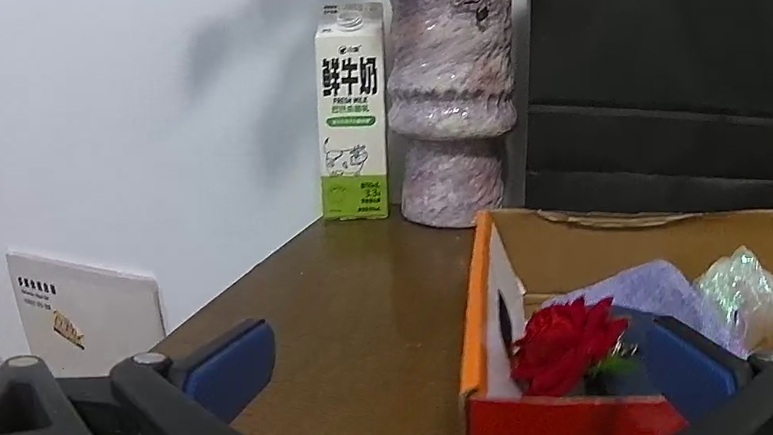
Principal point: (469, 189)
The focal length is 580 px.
<question>If the camera's axes are x forward, y right, z up, what are the coordinates of the red flower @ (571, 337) relative to the camera, in inches?</question>
<answer>[9.6, 1.9, -2.7]</answer>
